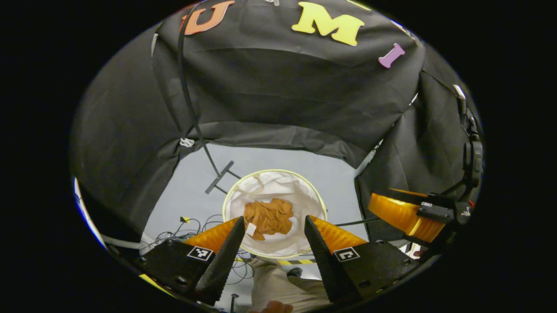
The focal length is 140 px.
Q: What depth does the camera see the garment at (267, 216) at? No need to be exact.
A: 69 cm
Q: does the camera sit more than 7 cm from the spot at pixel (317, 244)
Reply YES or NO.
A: YES
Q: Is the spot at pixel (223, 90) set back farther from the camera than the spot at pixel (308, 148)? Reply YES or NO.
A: NO
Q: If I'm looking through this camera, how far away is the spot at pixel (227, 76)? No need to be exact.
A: 59 cm
